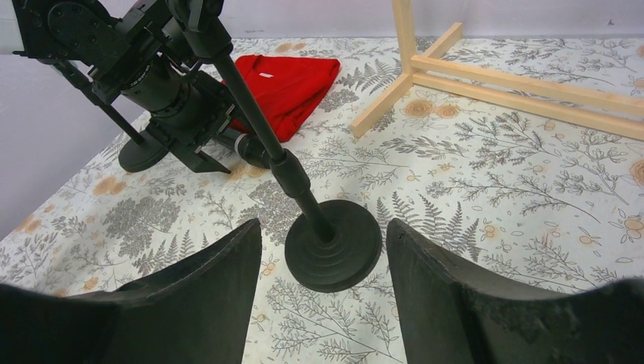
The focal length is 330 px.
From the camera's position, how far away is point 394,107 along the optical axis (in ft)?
1.595

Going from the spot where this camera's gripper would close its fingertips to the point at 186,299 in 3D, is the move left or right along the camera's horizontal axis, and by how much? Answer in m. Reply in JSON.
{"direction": "left", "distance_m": 0.029}

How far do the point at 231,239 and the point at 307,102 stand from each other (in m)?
0.442

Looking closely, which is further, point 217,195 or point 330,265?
point 217,195

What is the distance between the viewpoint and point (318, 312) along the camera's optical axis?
32.8cm

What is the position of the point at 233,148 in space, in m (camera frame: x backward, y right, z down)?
(-0.512, -0.143, -0.059)

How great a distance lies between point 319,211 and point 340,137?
19.1 centimetres

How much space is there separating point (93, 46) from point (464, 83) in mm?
430

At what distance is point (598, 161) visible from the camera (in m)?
0.337

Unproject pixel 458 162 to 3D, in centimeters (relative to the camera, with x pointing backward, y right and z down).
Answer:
(-39.0, 15.8, -2.7)

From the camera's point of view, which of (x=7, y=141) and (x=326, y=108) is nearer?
(x=326, y=108)

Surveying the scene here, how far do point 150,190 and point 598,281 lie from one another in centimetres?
58.8

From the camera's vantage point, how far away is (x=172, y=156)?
0.587 metres

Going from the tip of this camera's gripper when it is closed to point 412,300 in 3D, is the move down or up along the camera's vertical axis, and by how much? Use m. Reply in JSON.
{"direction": "down", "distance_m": 0.018}

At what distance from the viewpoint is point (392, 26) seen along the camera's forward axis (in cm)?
61.6

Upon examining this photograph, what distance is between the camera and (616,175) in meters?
0.322

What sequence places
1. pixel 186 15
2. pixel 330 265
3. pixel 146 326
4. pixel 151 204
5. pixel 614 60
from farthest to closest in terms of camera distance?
pixel 151 204, pixel 614 60, pixel 330 265, pixel 186 15, pixel 146 326

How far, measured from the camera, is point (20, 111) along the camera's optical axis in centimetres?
60.1

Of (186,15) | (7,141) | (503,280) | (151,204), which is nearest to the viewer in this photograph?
(503,280)

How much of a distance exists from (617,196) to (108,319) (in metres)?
0.406

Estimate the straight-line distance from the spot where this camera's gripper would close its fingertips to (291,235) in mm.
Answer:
238

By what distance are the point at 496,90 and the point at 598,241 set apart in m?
0.223

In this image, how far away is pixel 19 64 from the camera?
1.917ft

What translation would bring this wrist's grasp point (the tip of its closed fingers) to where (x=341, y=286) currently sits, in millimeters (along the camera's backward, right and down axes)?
(-183, 17, 84)

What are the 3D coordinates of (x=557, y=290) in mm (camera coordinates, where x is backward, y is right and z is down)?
(-283, 202, 91)

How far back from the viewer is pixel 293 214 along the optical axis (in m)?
0.417

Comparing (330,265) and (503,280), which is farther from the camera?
(330,265)
